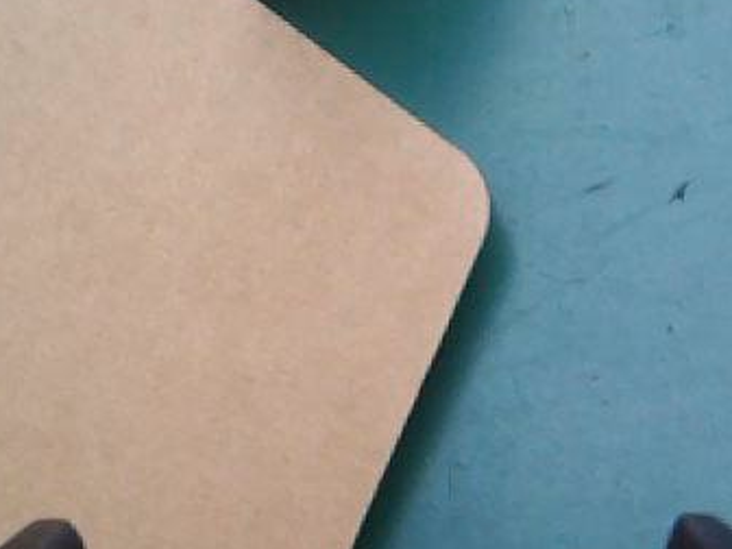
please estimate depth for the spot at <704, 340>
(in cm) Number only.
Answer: 22.9
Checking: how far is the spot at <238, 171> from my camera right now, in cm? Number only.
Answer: 27.0
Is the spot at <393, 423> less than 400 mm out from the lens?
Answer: yep
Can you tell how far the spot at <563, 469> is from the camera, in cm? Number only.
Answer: 22.9
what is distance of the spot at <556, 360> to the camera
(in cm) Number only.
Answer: 23.7
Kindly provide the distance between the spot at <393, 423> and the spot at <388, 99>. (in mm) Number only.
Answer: 80
